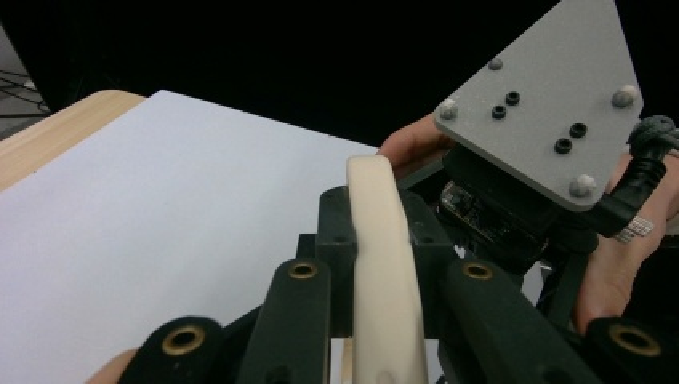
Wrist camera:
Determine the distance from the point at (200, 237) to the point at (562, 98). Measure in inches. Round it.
About 11 inches
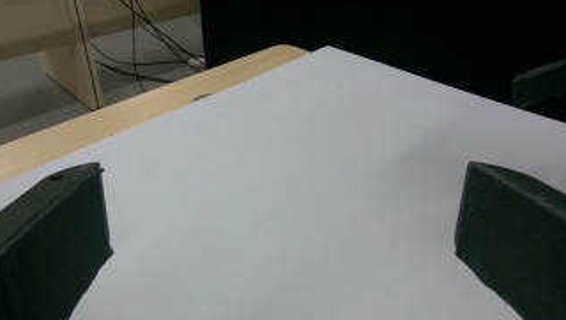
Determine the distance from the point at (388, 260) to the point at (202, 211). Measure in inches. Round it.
About 6 inches
